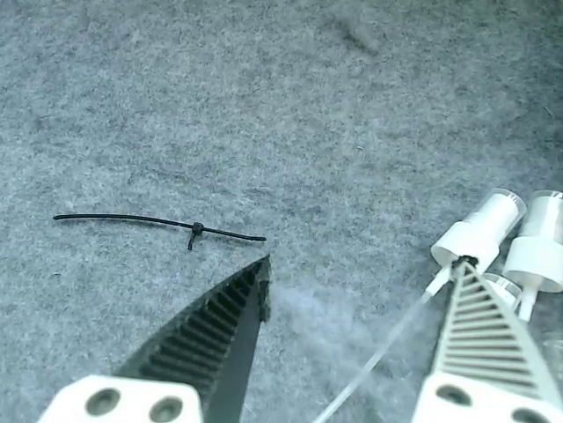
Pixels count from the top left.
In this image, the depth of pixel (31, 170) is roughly 8.5 inches.
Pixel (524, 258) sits 6.6 inches from the camera.
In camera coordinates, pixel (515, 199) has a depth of 6.8 inches.
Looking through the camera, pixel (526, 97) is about 8.1 inches away.
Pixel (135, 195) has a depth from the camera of 8.1 inches.
